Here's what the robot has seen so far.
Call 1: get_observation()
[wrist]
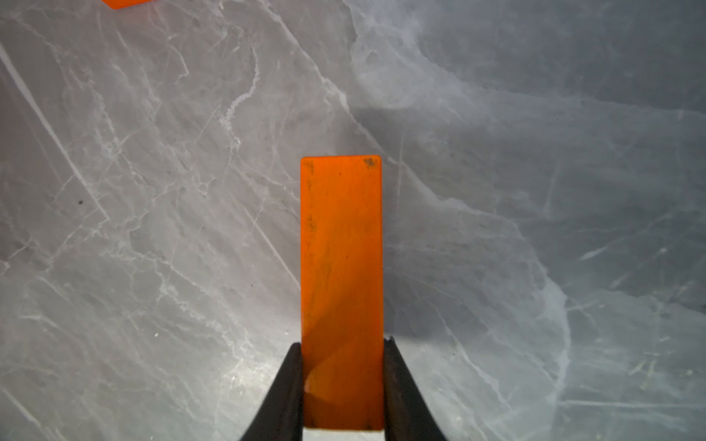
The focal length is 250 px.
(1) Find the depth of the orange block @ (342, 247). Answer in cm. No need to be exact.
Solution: 9cm
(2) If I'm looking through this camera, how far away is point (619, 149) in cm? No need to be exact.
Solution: 11cm
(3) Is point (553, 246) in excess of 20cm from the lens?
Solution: No
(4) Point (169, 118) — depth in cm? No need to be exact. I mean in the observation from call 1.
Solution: 13cm
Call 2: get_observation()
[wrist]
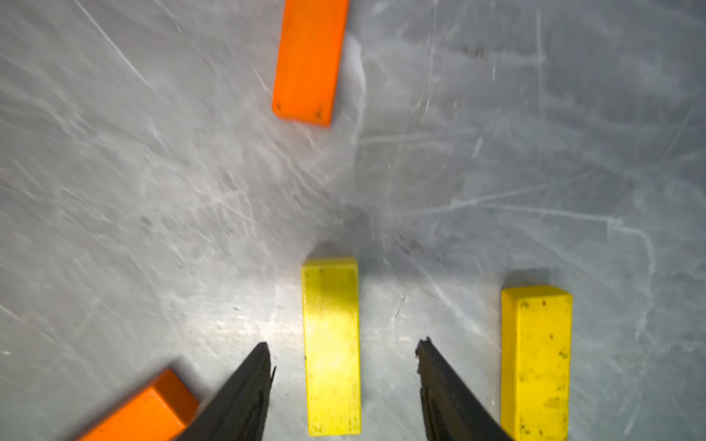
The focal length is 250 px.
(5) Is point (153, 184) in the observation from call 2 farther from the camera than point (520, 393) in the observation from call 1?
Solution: Yes
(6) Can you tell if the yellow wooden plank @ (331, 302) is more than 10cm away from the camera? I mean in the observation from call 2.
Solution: Yes
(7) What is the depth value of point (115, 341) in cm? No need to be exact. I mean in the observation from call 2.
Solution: 14cm
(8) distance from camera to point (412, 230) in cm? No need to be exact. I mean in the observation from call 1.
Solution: 12cm
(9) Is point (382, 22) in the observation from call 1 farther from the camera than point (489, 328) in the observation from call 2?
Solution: No
